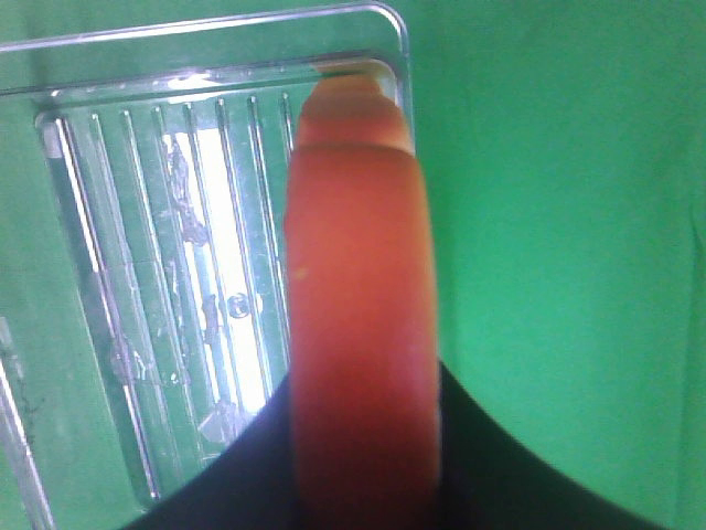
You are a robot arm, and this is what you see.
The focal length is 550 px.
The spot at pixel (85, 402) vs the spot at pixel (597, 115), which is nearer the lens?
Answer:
Between the spot at pixel (85, 402) and the spot at pixel (597, 115), the one that comes first in depth is the spot at pixel (597, 115).
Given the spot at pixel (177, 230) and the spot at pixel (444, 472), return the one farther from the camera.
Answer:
As for the spot at pixel (177, 230) and the spot at pixel (444, 472), the farther away is the spot at pixel (177, 230).
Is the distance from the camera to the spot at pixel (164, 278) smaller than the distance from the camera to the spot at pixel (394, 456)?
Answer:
No.
